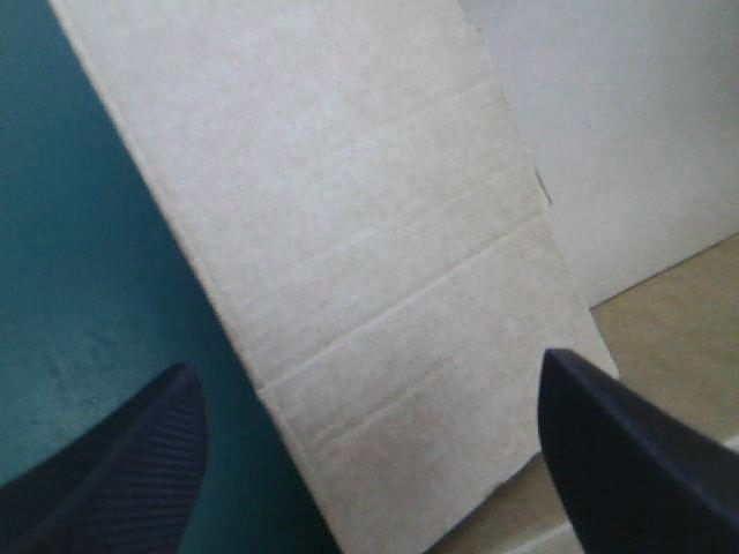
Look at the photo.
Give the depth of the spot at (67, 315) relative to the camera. ~23.6 centimetres
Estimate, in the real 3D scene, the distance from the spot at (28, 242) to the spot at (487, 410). ~19.0 centimetres
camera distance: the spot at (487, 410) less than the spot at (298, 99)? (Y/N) N
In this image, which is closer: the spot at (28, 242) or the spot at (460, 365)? The spot at (460, 365)
